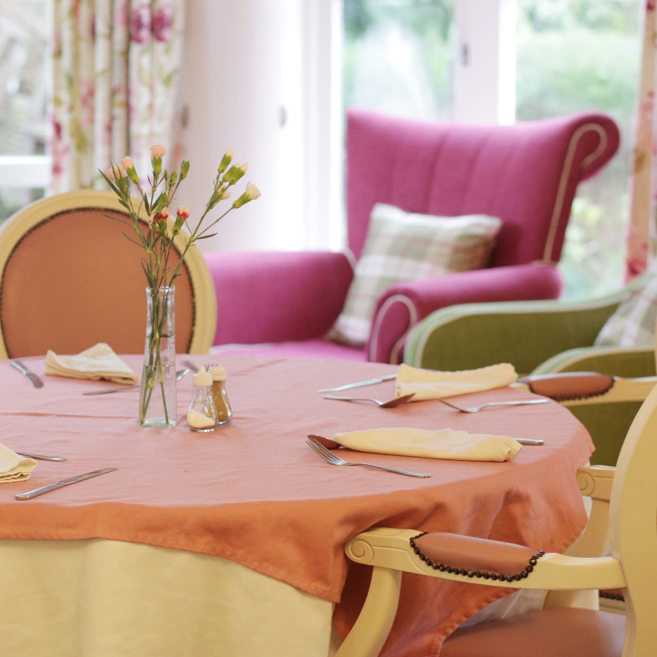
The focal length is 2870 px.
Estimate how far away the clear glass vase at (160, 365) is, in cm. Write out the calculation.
Edge pixels: (159, 286), (158, 427)
Real size across the line of sight ≈ 19.7 cm
Size in the image = √((159 − 158)² + (427 − 286)²) = 141 px
Distance from the camera = focal length × real size ÷ size in the image = 2870 × 19.7 ÷ 141 = 401.0 cm
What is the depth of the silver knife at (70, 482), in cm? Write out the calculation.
Edge pixels: (16, 499), (116, 468)
Real size across the line of sight ≈ 13.4 cm
Size in the image = √((116 − 16)² + (499 − 468)²) = 105 px
Distance from the camera = focal length × real size ÷ size in the image = 2870 × 13.4 ÷ 105 = 366.3 cm
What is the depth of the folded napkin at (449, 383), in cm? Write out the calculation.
Edge pixels: (395, 381), (517, 379)
Real size across the line of sight ≈ 17.9 cm
Size in the image = √((517 − 395)² + (381 − 379)²) = 122 px
Distance from the camera = focal length × real size ÷ size in the image = 2870 × 17.9 ÷ 122 = 421.1 cm
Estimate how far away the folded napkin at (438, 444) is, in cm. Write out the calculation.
Edge pixels: (333, 437), (521, 448)
Real size across the line of sight ≈ 25.2 cm
Size in the image = √((521 − 333)² + (448 − 437)²) = 188 px
Distance from the camera = focal length × real size ÷ size in the image = 2870 × 25.2 ÷ 188 = 384.7 cm
